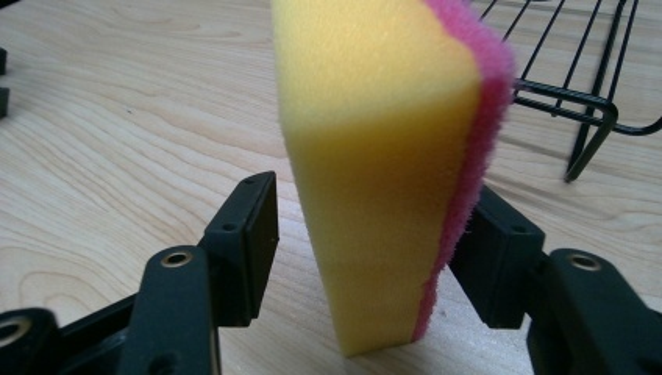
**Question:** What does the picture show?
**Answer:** The picture shows a yellow and pink sponge between the black jaws of a gripper, over a light wood-grain surface.

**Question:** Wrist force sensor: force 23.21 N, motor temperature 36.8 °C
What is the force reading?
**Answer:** The force reading is 23.21 N.

**Question:** What depth does the camera see the spot at pixel (281, 192) at in centimetres? Just the number.
**Answer:** 17.5

**Question:** From the camera, how far is the spot at pixel (430, 350) in centimetres? Just the number.
**Answer:** 12.0

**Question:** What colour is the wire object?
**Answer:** The wire object is black.

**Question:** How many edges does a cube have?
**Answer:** A cube has 12 edges.

**Question:** Which sits further from the lens, the spot near (594, 100) or the spot at pixel (147, 189)?
**Answer:** spot at pixel (147, 189)

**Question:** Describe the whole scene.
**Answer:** A yellow sponge with a pink scrubbing layer stands upright between two black gripper jaws. The surface beneath is light with a wood-grain pattern. Part of a black wire rack is visible at the upper right.

**Question:** Could you estimate how much farther the spot at pixel (600, 252) is from the camera than the spot at pixel (117, 347) in centimetres? Just the number.
**Answer:** 7.5

